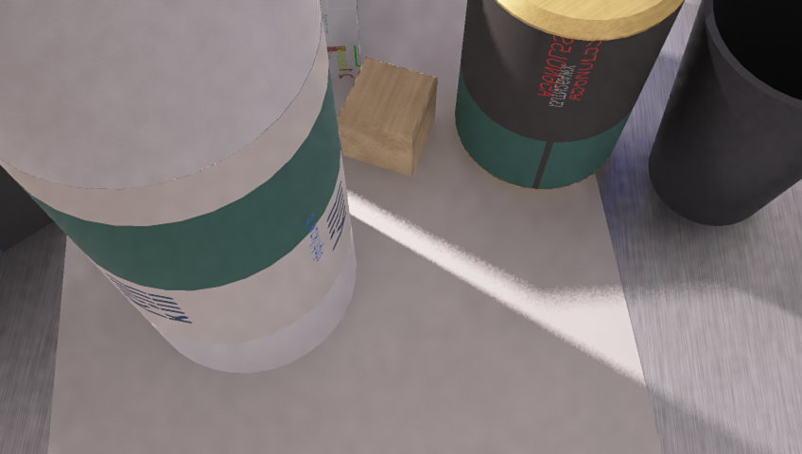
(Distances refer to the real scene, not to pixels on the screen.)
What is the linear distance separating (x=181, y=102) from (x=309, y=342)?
0.170 m

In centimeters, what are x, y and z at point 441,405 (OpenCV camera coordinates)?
(1.6, 6.9, 30.0)

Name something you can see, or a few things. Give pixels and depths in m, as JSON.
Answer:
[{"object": "cube", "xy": [388, 115], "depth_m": 0.318}]

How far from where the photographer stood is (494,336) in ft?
1.024

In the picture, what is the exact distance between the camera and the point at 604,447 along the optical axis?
294mm

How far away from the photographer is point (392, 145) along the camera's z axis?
32.4 cm

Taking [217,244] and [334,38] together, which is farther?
[334,38]

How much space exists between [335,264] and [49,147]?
0.428ft

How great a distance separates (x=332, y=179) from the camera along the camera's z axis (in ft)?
0.750

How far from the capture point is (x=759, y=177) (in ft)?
0.928

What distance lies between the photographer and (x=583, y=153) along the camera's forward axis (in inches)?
12.26

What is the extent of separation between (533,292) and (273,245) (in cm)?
14.0

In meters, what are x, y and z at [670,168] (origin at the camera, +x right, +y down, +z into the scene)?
(0.110, -0.024, 0.317)

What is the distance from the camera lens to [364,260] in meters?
0.326

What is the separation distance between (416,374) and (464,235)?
6.4 cm

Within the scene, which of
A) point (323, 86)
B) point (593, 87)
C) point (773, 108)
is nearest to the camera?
point (323, 86)

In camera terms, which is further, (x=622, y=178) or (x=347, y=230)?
(x=622, y=178)

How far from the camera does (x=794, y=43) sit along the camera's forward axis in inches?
11.86
